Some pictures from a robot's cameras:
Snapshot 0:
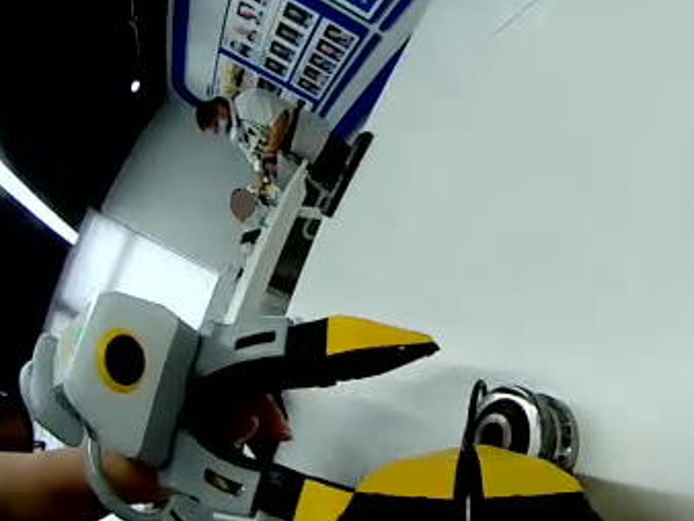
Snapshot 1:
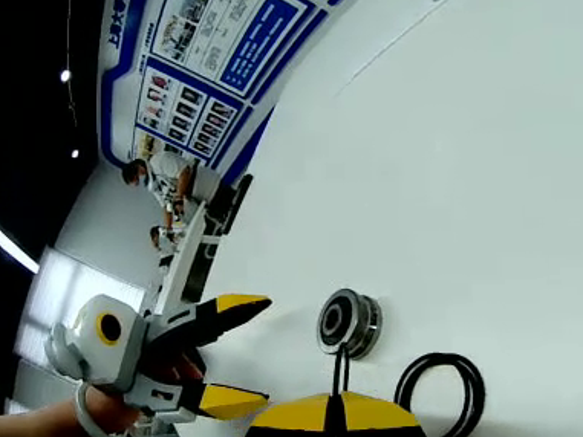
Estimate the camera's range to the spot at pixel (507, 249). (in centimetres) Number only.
12.1
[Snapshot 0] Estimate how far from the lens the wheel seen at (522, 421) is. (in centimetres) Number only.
12.4
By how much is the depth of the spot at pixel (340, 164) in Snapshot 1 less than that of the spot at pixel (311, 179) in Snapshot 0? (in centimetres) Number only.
197.9
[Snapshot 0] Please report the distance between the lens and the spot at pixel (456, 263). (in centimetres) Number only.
25.2
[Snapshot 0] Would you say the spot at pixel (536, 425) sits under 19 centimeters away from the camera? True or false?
true
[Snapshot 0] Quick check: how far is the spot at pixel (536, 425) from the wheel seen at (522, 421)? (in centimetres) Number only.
0.6
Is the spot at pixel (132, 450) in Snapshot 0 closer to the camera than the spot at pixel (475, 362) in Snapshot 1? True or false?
false
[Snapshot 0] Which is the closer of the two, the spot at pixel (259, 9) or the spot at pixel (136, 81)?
spot at pixel (259, 9)
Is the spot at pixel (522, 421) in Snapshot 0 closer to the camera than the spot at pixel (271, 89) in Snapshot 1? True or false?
true
